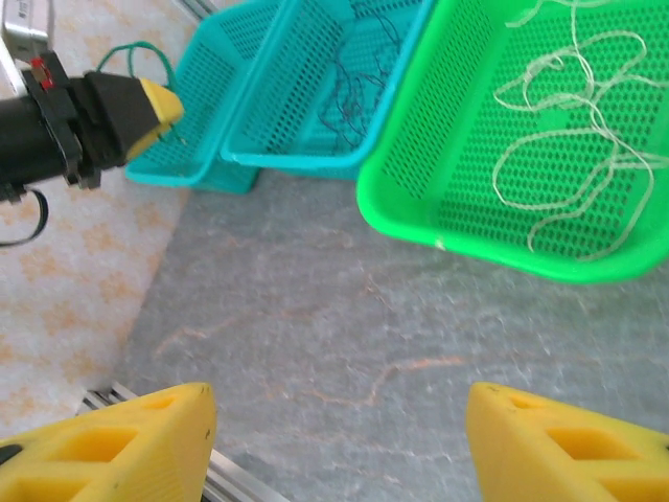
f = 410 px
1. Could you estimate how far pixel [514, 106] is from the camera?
The camera is 45 centimeters from pixel [514, 106].
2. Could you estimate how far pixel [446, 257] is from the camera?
The camera is 43 centimeters from pixel [446, 257].
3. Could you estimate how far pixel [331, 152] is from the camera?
The camera is 59 centimeters from pixel [331, 152].
